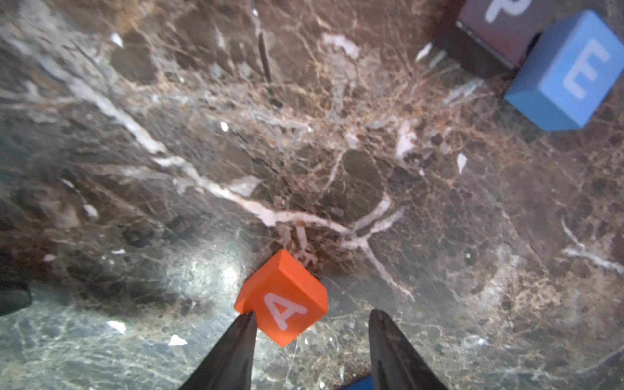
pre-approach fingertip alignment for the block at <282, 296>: left: 1.2cm; up: 1.1cm
